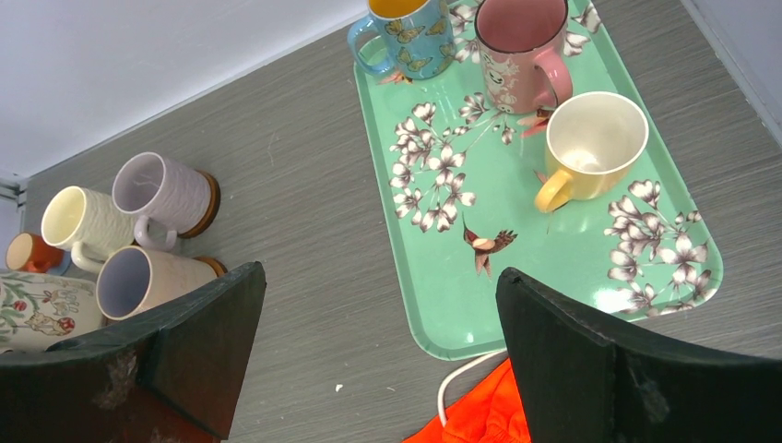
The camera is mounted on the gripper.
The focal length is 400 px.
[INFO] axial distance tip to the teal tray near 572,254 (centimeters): 17
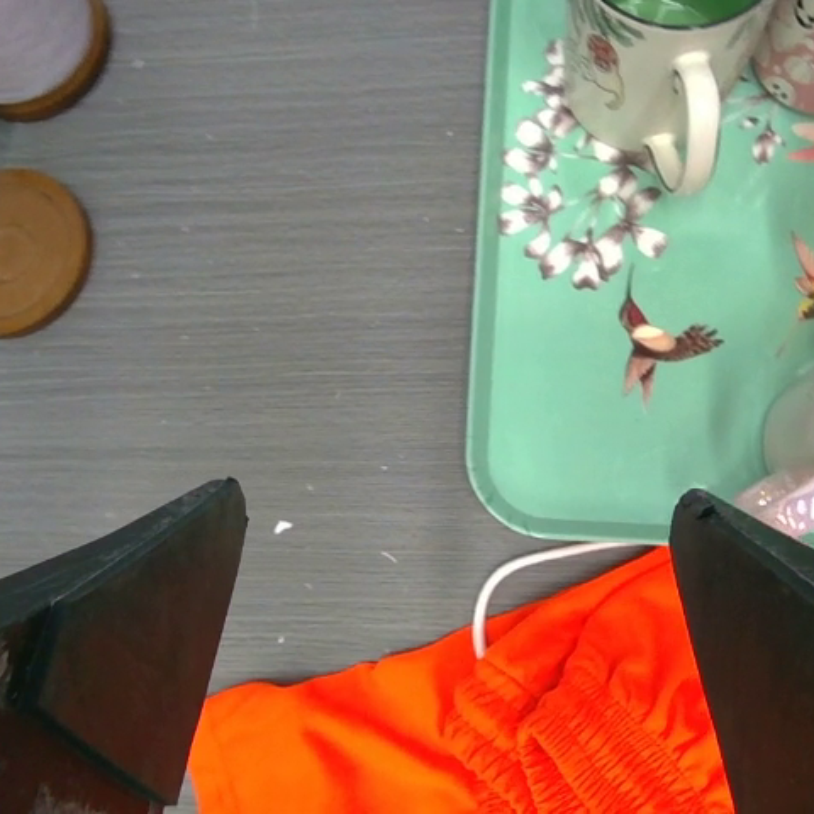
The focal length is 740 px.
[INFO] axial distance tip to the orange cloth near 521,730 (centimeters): 2
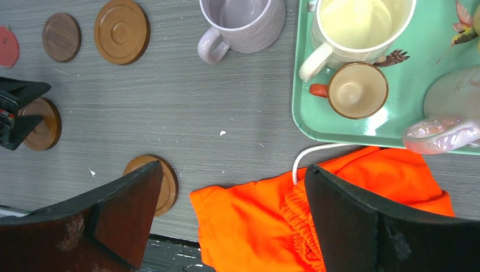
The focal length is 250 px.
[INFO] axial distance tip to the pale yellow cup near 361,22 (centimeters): 24
